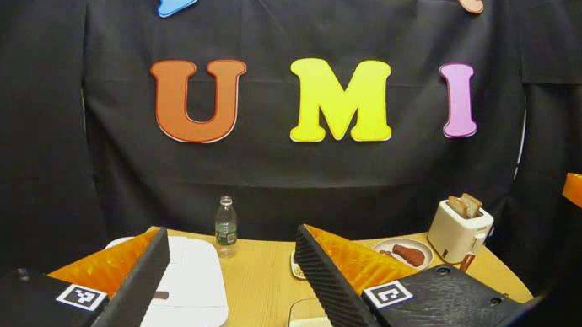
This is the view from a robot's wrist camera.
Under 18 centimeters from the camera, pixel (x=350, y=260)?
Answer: yes
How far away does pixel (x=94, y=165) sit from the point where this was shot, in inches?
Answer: about 30.0 inches
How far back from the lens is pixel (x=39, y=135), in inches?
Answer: about 21.2 inches
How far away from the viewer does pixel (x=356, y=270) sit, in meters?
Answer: about 0.106 meters
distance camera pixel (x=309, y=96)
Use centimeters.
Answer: about 79.7 centimeters
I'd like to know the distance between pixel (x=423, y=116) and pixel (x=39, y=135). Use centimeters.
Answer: about 123.5 centimeters
